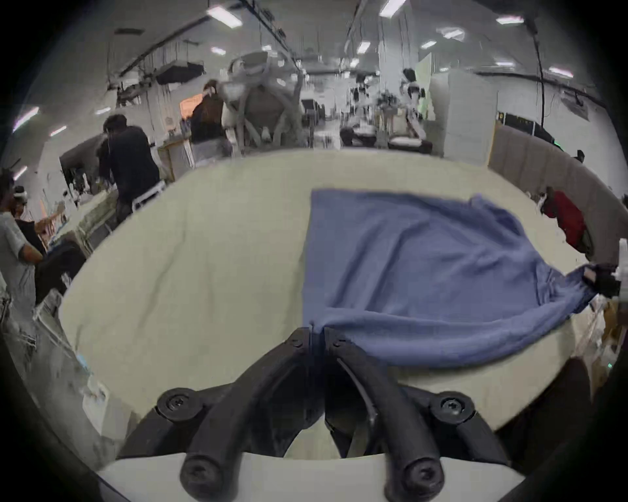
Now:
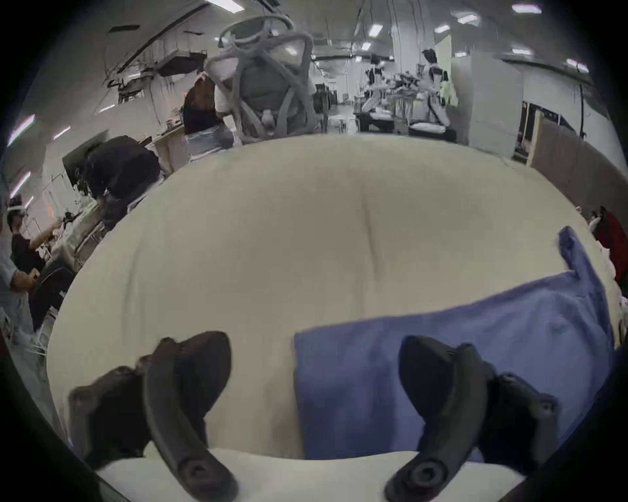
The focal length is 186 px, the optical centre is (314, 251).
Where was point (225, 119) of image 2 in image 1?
[227, 131]
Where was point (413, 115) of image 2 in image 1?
[393, 129]
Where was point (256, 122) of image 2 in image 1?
[256, 136]
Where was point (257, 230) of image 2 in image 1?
[270, 196]
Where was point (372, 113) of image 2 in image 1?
[356, 128]
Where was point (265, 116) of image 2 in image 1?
[264, 132]
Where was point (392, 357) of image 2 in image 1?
[331, 226]
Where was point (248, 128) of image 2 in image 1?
[248, 141]
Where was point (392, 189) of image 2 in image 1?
[346, 178]
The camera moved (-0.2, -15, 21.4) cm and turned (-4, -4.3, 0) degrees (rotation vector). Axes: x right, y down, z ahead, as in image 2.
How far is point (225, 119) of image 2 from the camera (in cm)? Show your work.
Match in image 1: (227, 131)
Lens distortion: too large to triangulate
Depth ≈ 98.6 cm
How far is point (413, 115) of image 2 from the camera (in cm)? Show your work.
Match in image 1: (393, 129)
Lens distortion: too large to triangulate
Depth ≈ 237.3 cm
